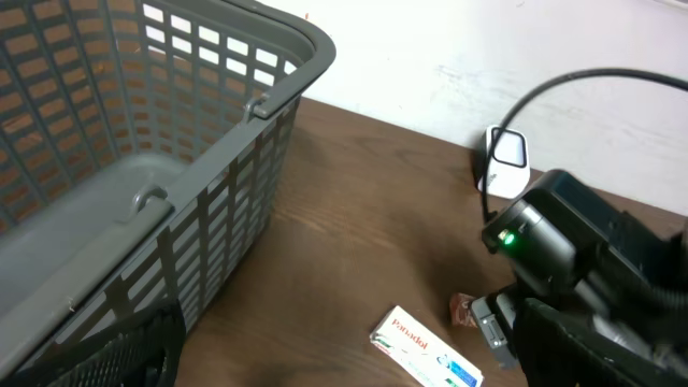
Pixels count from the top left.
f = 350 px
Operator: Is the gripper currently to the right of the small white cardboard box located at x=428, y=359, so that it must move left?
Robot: No.
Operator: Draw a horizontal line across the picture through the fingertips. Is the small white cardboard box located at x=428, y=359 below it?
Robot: Yes.
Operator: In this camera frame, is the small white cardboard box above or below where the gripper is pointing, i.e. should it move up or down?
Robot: Shift down, then it points at the small white cardboard box.
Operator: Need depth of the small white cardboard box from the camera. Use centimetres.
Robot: Depth: 39.4 cm.
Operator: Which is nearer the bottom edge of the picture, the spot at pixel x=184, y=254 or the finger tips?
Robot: The finger tips are nearer the bottom of the picture than the spot at pixel x=184, y=254.
